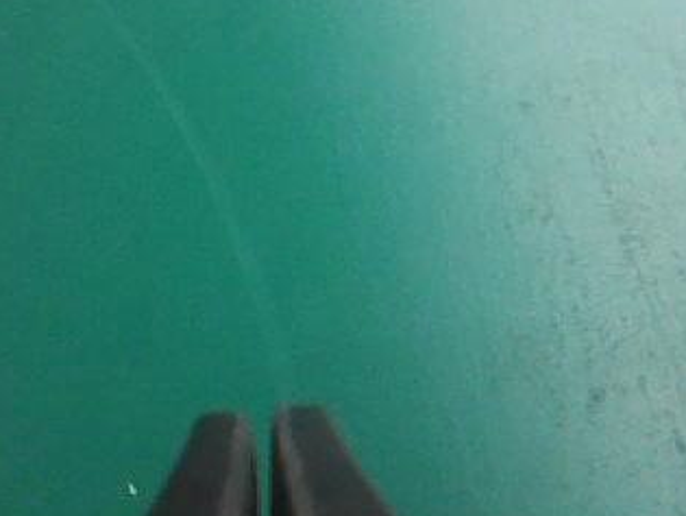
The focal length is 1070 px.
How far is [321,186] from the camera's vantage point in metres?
0.48

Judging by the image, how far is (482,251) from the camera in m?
0.46

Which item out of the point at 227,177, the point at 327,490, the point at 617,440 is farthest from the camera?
the point at 227,177

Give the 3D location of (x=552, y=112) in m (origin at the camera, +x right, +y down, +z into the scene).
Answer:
(0.089, -0.063, 0.467)

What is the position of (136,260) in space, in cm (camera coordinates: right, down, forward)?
(-9.6, 0.1, 49.6)

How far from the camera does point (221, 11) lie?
20.82 inches

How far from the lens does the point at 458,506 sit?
0.43 meters

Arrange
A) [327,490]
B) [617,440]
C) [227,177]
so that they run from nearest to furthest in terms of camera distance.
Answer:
1. [327,490]
2. [617,440]
3. [227,177]

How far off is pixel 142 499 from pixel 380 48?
0.749 feet

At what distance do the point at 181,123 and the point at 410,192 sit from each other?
12.1 cm

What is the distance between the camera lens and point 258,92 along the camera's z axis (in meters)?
0.51

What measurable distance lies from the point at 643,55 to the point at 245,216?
0.18m

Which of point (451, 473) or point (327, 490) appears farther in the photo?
point (451, 473)

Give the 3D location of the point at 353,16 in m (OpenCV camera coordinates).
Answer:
(0.005, -0.115, 0.508)

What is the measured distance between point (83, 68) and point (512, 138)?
0.22 metres

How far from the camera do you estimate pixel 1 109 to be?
21.48 inches

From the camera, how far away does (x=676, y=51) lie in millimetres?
462

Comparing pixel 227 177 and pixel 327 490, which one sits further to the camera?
pixel 227 177

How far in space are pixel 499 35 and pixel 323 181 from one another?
0.10 meters

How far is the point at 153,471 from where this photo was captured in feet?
1.51

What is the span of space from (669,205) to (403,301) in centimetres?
11.2

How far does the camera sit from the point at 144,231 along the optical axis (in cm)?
50.0
